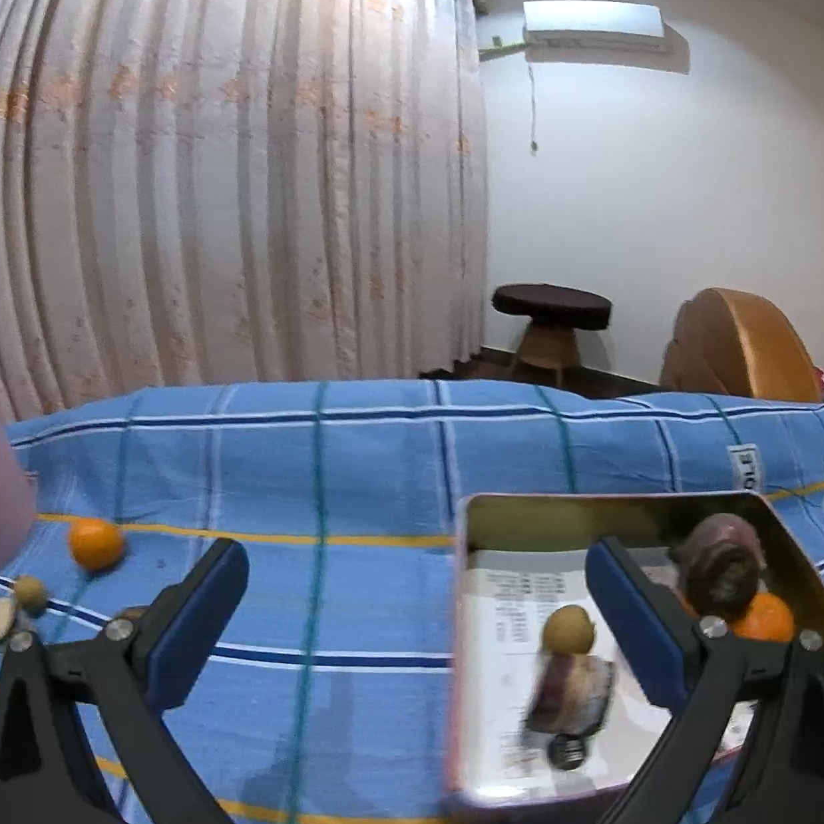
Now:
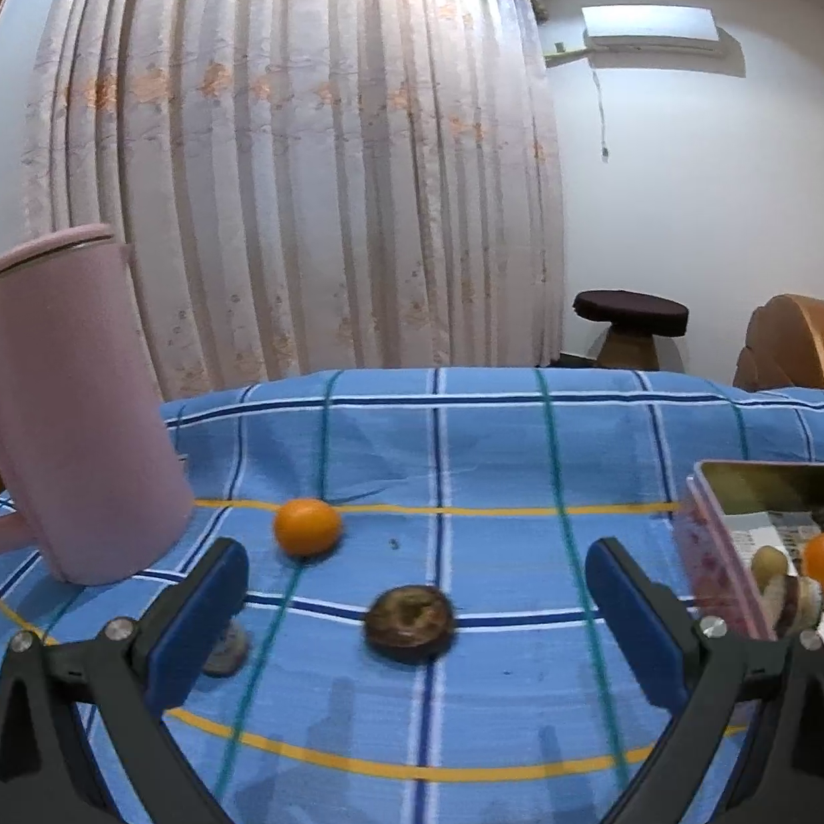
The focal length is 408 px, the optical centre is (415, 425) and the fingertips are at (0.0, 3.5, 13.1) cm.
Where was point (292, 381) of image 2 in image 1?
[115, 400]
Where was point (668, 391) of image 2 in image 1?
[471, 404]
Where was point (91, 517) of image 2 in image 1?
out of view
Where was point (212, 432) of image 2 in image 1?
[53, 450]
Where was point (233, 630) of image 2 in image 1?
[22, 627]
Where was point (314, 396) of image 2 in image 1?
[121, 417]
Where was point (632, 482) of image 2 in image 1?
[409, 511]
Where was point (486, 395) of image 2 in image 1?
[264, 414]
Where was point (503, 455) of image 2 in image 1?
[269, 478]
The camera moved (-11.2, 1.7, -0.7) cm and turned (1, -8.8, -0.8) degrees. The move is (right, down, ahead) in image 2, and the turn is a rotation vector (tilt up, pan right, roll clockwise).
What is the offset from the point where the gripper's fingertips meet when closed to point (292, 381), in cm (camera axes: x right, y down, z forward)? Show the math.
Same point in image 1: (115, 400)
Lens distortion: too large to triangulate
Depth by eye ≈ 32.2 cm
Right of the camera ≈ -10.0 cm
Down from the camera ≈ -3.6 cm
Offset = (right, down, depth) - fingertips = (-10.0, -3.6, 32.2) - (0.0, 3.5, 13.1) = (-10.0, -7.1, 19.1) cm
Would the fingertips close on that exact spot? no
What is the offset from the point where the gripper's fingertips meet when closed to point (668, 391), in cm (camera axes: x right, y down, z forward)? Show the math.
Same point in image 1: (471, 404)
Lens distortion: too large to triangulate
Depth by eye ≈ 25.9 cm
Right of the camera ≈ 18.8 cm
Down from the camera ≈ -2.6 cm
Offset = (right, down, depth) - fingertips = (18.8, -2.6, 25.9) - (0.0, 3.5, 13.1) = (18.8, -6.1, 12.8) cm
Would the fingertips close on that exact spot? no
